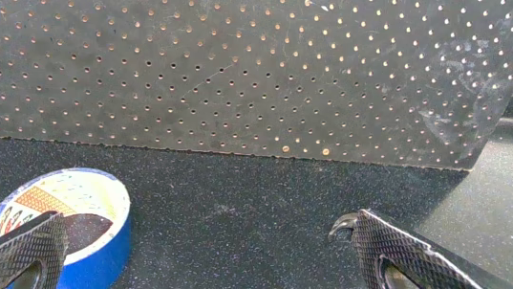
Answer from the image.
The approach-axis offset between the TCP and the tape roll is 0.122 metres.
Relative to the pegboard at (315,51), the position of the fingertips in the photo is lower.
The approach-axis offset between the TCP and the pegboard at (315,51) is 0.244 metres.
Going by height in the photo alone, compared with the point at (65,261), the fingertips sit higher.
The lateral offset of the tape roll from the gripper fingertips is 0.108 metres to the left.
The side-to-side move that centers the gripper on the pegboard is 0.102 metres to the right.
